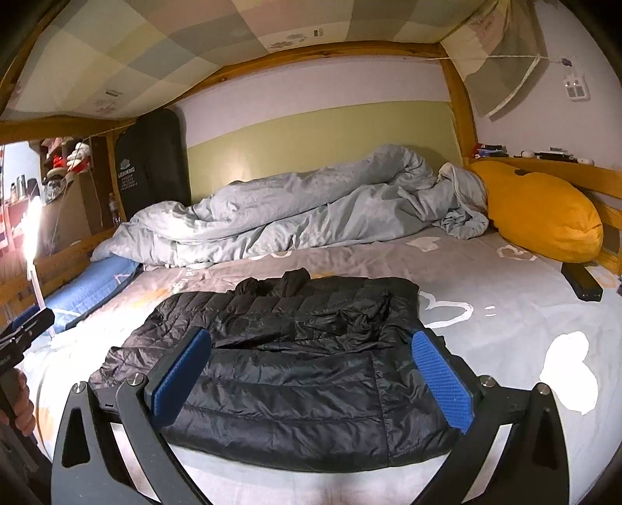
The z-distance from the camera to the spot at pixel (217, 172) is 1123 millimetres.
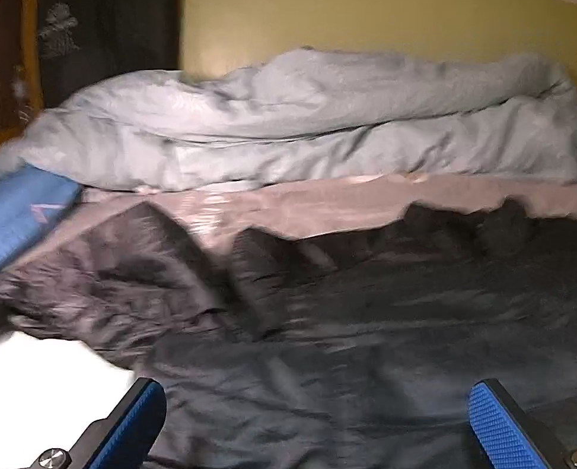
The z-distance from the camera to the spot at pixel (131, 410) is 88 millimetres.
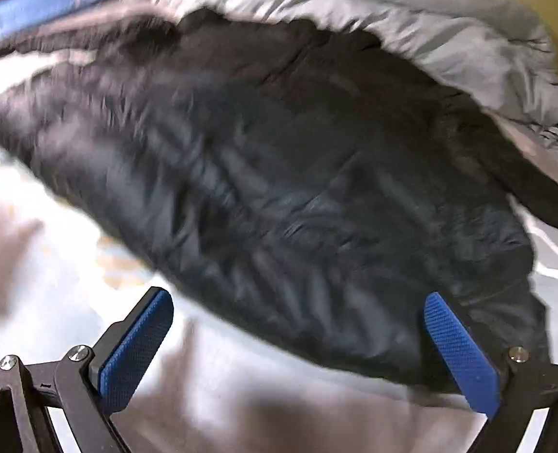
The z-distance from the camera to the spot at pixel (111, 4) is 595 millimetres.
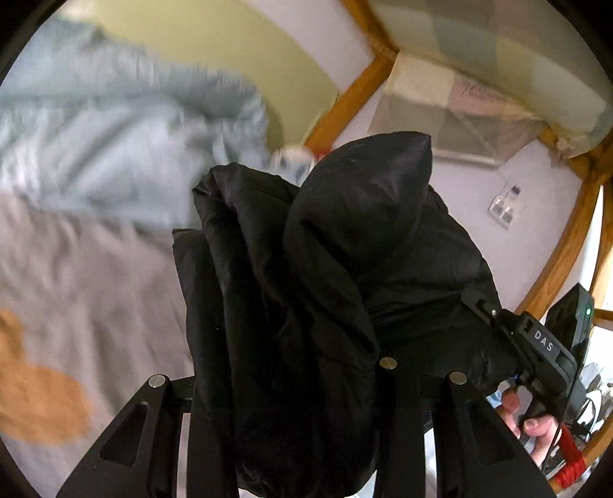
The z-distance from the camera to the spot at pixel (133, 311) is 180 millimetres.
